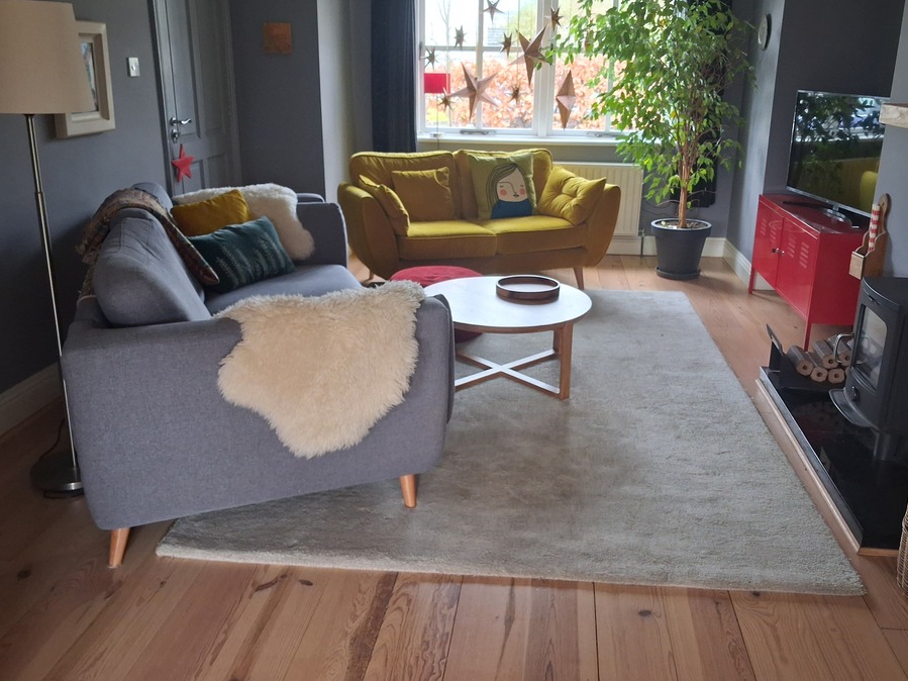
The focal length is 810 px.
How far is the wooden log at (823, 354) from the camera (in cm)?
352.4
